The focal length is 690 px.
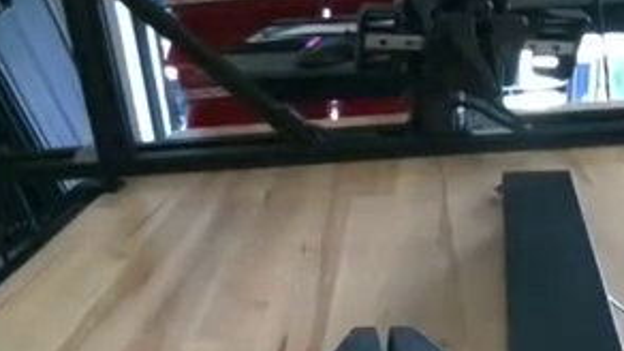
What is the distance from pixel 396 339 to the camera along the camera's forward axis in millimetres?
99

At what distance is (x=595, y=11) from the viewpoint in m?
1.02

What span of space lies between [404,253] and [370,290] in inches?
2.39

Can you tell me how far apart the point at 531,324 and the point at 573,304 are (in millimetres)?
36

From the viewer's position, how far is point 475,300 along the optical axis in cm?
44.6

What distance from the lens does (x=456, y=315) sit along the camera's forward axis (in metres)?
0.43

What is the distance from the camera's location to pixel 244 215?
24.91 inches

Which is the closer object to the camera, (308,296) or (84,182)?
(308,296)

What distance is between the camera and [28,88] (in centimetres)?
269.6

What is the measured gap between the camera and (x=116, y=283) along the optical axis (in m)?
0.53

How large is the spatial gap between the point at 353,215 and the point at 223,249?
0.388ft

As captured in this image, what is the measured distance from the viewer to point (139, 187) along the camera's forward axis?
74.2 cm

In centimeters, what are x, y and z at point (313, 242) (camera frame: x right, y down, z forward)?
(0.1, 5.5, 55.9)

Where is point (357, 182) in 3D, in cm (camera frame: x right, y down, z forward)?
(4.5, 0.8, 68.1)

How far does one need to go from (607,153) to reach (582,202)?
0.440 feet

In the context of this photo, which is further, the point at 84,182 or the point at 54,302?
the point at 84,182

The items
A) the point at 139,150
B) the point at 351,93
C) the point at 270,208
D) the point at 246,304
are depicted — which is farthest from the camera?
the point at 351,93

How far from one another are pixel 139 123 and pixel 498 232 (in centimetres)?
44.8

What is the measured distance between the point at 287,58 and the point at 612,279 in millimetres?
811

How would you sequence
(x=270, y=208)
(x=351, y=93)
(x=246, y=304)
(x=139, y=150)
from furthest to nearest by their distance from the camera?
(x=351, y=93) → (x=139, y=150) → (x=270, y=208) → (x=246, y=304)

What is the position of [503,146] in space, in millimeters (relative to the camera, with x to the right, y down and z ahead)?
(200, -29, 730)

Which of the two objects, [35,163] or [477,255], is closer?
[477,255]

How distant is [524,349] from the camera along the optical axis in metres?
0.38
